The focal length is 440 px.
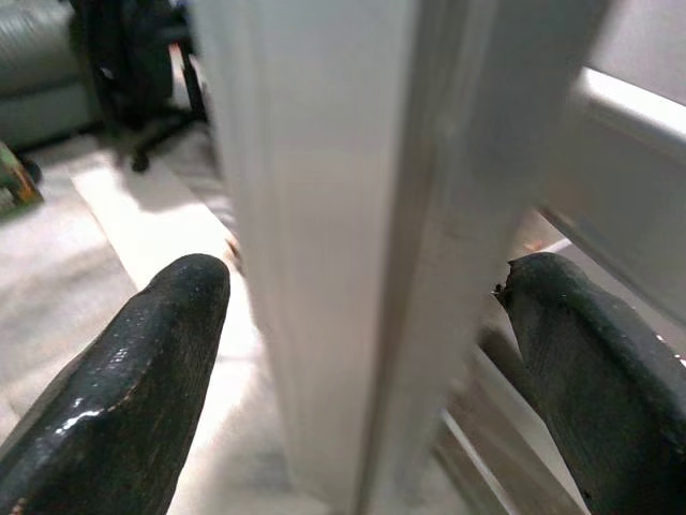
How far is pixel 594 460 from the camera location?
0.068 meters

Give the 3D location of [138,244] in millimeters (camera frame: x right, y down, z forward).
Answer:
(-556, -23, 1176)

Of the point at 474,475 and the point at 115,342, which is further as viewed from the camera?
the point at 474,475

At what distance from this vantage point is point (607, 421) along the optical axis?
66 mm

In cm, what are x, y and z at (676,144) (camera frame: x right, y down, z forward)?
(15.0, -4.9, 19.4)

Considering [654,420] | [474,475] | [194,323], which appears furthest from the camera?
[474,475]

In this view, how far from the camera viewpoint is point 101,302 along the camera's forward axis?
103.1 cm

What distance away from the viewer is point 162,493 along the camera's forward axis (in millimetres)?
69

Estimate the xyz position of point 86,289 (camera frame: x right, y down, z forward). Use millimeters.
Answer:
(-634, 91, 1063)

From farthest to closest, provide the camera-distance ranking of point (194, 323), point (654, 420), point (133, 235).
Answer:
point (133, 235) → point (194, 323) → point (654, 420)

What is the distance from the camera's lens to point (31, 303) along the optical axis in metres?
1.038

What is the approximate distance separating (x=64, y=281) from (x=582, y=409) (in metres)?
1.256

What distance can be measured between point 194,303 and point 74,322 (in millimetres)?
1093

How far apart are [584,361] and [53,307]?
1206mm

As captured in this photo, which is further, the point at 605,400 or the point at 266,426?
the point at 266,426

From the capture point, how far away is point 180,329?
0.072m

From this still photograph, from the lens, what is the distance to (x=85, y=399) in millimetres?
56

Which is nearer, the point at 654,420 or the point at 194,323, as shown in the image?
the point at 654,420

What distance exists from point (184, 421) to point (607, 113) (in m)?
0.236

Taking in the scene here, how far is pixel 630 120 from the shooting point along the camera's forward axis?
0.207 meters

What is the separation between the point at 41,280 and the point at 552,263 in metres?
1.289

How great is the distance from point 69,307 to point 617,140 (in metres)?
1.142

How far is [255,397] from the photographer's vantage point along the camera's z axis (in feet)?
2.807
